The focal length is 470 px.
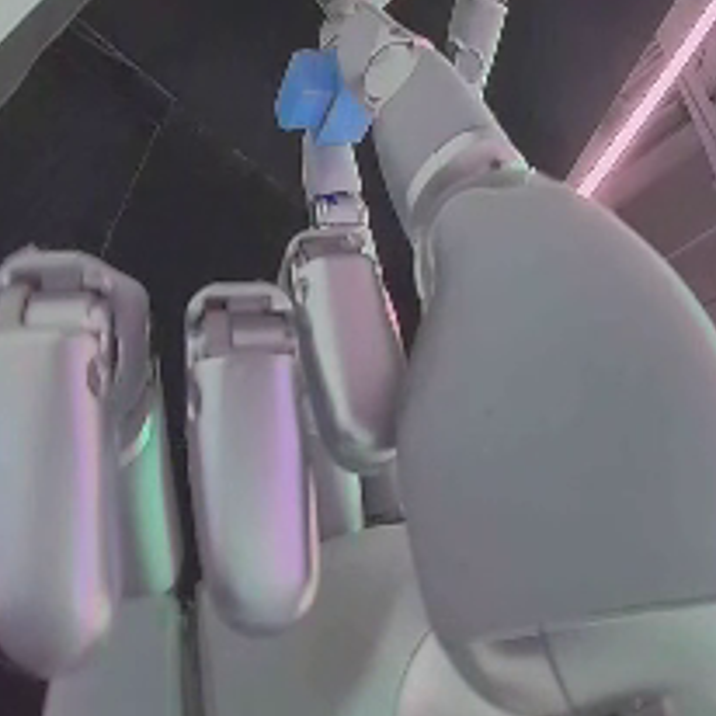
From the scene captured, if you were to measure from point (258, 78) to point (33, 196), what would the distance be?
1.519 feet

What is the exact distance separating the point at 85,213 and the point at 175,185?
0.584 ft

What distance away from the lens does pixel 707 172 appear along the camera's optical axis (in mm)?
2240

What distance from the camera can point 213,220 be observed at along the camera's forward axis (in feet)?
2.881

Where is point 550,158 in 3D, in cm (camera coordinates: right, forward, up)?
(53.4, 116.9, 43.8)

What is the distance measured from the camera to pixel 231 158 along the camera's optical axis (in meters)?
0.913

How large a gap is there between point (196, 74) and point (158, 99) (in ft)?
0.278

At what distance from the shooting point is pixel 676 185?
2.416 metres

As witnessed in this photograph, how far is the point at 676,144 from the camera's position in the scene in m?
2.382

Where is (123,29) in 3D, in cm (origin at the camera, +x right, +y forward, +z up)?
(-46.1, 73.4, 46.1)

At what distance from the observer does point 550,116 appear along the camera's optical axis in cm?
110.1

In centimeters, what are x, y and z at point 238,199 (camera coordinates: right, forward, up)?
(-24.8, 91.6, 24.8)

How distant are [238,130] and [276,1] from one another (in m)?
0.228

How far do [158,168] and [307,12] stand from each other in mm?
374

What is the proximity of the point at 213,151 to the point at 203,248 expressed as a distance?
16.6 centimetres

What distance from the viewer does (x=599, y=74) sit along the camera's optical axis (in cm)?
104.9

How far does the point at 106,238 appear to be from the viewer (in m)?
0.750

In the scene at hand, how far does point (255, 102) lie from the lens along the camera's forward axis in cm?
88.6
